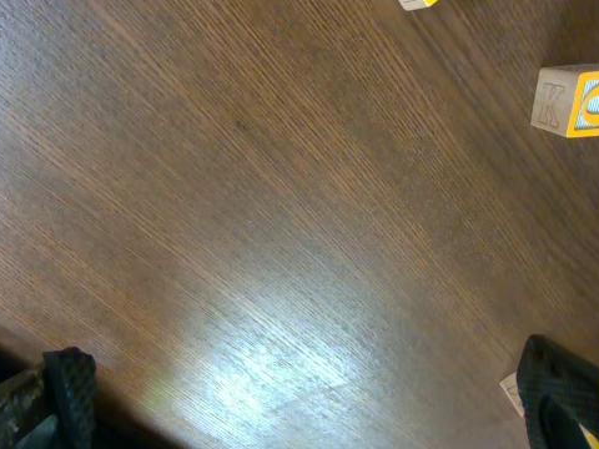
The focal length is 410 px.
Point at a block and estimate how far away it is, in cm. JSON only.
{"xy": [585, 95], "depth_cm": 18.7}
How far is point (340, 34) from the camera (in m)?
0.199
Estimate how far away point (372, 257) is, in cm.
25.5
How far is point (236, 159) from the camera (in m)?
0.224
